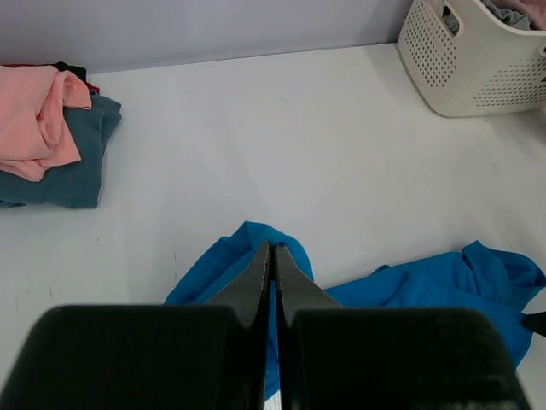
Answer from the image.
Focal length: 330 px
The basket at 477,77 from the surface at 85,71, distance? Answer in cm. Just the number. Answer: 65.1
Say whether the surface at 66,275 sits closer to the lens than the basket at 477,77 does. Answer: Yes
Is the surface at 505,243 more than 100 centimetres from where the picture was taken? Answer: No
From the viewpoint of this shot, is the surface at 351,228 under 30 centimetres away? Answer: No
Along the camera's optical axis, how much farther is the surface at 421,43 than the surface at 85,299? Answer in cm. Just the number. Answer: 17.1
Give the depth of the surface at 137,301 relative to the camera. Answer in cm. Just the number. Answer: 44.6
